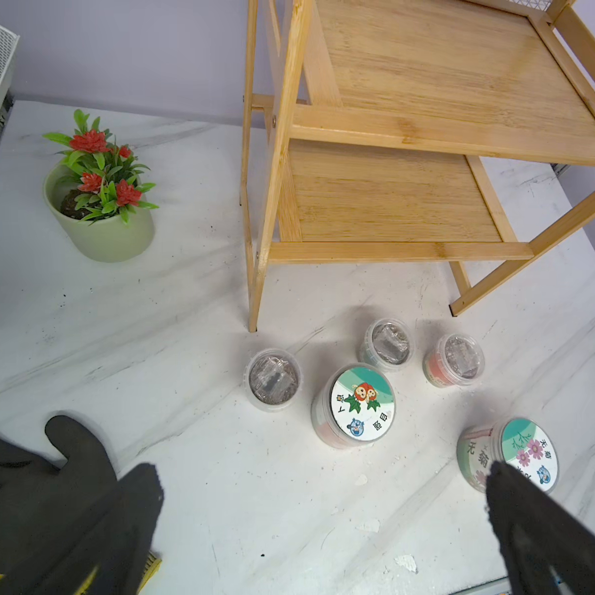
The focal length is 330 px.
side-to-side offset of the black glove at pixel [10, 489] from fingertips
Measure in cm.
left 30.2 cm

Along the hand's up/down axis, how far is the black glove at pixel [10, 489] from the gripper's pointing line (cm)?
down 21.1 cm

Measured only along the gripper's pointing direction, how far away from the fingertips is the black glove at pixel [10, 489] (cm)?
14.2 cm

